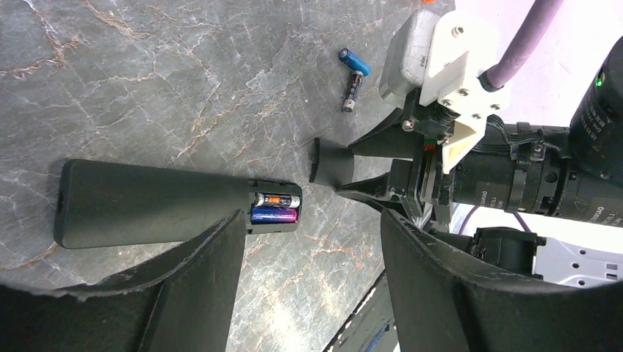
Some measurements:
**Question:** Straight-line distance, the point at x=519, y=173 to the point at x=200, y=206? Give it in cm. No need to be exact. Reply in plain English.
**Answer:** Close to 19cm.

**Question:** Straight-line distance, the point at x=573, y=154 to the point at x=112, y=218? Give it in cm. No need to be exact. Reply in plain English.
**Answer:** Close to 24cm.

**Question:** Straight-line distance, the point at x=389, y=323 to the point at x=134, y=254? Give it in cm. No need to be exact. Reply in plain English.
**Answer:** Close to 33cm.

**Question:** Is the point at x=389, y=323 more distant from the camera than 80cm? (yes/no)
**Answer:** no

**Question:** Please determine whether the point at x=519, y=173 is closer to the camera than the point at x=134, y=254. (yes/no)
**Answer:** no

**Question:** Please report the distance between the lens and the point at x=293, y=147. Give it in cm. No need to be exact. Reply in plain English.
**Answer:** 25cm.

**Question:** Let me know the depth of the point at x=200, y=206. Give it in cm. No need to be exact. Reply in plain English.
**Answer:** Roughly 18cm.

